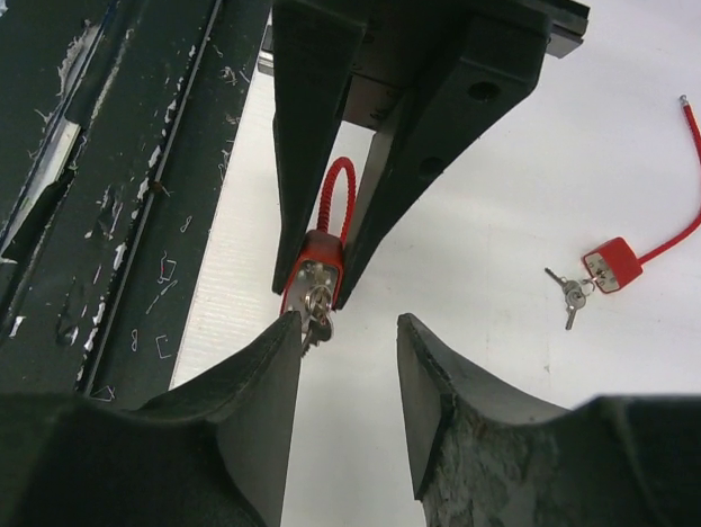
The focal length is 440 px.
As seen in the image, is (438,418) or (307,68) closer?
(438,418)

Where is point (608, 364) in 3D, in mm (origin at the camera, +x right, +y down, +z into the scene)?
(185, 72, 312)

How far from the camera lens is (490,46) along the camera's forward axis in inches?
3.91

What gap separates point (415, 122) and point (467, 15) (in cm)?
2.9

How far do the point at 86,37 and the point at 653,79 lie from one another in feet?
1.676

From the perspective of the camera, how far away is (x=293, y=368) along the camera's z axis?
0.128 m

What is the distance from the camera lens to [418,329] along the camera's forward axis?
0.124 meters

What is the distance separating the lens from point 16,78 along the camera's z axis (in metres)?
0.271

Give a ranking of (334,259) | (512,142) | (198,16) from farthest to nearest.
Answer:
(512,142)
(198,16)
(334,259)

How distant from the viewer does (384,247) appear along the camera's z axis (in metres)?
0.301

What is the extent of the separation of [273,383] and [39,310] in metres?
0.202

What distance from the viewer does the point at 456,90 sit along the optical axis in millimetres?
107

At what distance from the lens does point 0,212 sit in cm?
24.2

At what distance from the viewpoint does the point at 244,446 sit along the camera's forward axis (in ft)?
0.229

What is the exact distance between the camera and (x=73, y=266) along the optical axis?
245 mm

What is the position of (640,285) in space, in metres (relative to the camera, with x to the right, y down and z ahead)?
(0.230, 0.017, 0.346)

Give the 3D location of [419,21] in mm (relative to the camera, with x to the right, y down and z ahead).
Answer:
(17, -59, 107)

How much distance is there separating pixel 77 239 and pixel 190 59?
151 millimetres

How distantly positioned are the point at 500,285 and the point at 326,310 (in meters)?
0.188

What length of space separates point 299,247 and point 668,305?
33.1 centimetres

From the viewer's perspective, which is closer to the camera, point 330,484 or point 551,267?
point 330,484

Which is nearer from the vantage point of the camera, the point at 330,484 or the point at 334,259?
the point at 334,259

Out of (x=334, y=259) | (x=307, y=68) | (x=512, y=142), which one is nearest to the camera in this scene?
(x=307, y=68)
